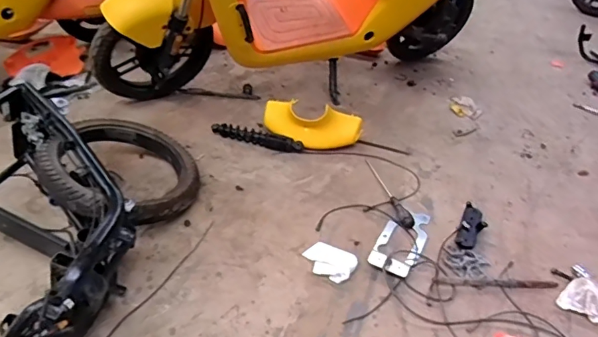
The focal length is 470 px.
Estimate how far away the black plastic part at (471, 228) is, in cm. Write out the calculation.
Edges: (478, 208), (465, 249)
Real size ~ 10.5 cm
Size in pixels = sqrt((478 - 465)**2 + (249 - 208)**2) = 43 px
Distance = focal length * real size / size in pixels = 470 * 10.5 / 43 = 114.8 cm
